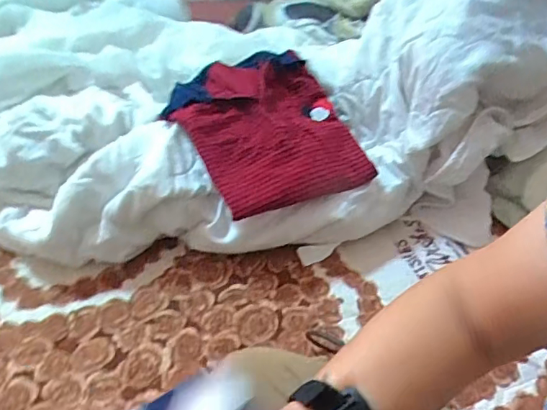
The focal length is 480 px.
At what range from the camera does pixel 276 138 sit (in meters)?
0.626

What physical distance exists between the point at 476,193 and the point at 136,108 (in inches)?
20.46

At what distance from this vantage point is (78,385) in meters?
0.537

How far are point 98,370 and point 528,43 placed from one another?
0.687 metres

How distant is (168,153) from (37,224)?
0.191 meters

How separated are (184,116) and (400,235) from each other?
35.4 centimetres

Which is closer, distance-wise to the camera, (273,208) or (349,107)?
(273,208)

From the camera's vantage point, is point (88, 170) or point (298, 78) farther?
point (298, 78)

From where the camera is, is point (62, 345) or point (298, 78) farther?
point (298, 78)

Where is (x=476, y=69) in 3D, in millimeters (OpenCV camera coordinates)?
(259, -173, 620)

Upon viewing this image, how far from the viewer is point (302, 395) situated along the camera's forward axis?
1.102 ft

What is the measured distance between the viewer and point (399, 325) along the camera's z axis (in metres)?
0.356

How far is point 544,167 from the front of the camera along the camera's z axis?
707 mm

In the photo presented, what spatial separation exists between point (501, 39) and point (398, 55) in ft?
0.429

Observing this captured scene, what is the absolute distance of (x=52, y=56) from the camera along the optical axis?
0.725m

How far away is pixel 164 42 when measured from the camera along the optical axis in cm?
74.0

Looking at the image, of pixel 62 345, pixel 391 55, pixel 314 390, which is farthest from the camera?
pixel 391 55

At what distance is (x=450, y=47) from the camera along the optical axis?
0.626 meters

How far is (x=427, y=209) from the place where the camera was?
0.726 meters

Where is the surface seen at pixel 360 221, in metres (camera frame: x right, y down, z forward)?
(0.122, 0.023, 0.675)

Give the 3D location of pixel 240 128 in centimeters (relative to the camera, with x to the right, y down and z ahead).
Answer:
(-4.2, -9.8, 62.3)

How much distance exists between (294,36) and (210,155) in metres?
0.416

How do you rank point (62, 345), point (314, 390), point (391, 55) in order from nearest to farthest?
1. point (314, 390)
2. point (62, 345)
3. point (391, 55)
